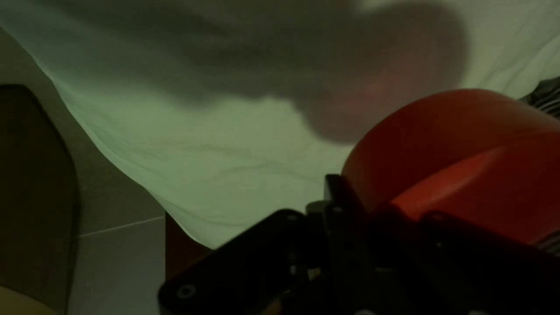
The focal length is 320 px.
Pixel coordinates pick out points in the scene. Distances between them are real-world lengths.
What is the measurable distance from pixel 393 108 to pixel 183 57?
0.15 metres

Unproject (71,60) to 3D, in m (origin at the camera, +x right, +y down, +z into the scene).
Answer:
(-0.126, -0.059, 0.193)

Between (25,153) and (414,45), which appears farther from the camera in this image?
(25,153)

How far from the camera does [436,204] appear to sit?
0.21 metres

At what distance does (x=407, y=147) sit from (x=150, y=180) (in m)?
0.23

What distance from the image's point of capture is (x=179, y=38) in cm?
18.2

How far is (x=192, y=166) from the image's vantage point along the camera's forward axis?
274 millimetres

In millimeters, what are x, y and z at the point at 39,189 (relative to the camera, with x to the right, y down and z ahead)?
(-729, 92, 964)

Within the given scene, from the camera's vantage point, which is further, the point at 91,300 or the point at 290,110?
the point at 91,300

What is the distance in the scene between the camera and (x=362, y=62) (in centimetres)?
20.9

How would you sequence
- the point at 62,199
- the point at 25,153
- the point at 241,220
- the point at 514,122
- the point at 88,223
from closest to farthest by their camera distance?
the point at 514,122 → the point at 241,220 → the point at 25,153 → the point at 62,199 → the point at 88,223

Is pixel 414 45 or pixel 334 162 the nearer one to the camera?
pixel 414 45

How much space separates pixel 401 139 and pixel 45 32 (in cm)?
19.9

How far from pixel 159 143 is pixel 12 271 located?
0.82 m

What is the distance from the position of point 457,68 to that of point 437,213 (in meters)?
0.15

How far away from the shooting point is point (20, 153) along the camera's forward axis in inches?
35.13

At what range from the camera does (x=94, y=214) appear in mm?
1477

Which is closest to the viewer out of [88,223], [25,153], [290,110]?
[290,110]

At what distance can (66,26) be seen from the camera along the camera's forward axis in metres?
0.18

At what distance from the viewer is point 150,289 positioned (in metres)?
1.31

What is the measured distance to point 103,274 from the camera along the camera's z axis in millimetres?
1325

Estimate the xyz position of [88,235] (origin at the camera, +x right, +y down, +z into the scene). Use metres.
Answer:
(-0.853, 0.338, 1.415)

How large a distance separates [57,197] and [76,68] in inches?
43.22
